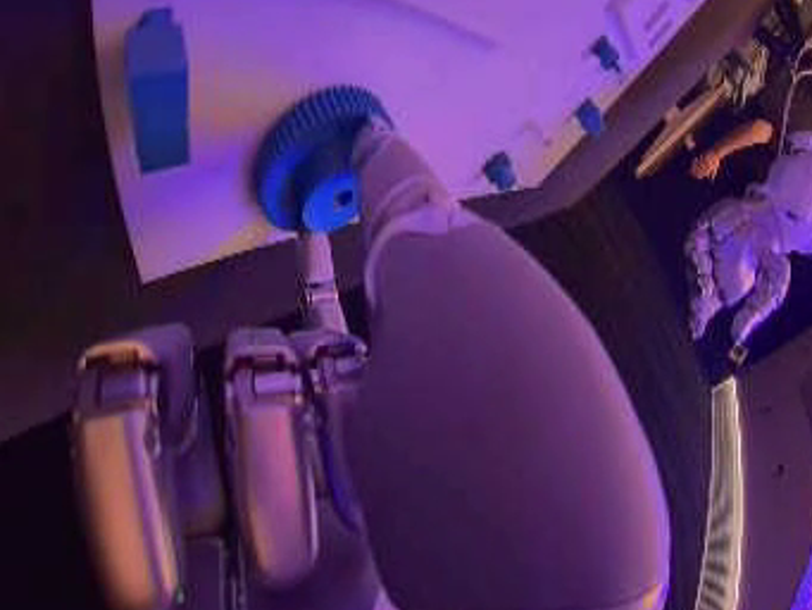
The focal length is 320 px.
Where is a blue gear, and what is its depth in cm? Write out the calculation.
Location: (303, 177)
Edge pixels: (288, 230), (345, 86)
Apparent size = √((345 - 288)² + (230 - 86)²) = 155 px
Real size ≈ 5.4 cm
Depth = focal length × real size / apparent size = 320 × 5.4 / 155 = 11.1 cm
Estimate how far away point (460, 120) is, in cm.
16.7
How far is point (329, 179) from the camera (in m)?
0.111
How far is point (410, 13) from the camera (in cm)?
9.2
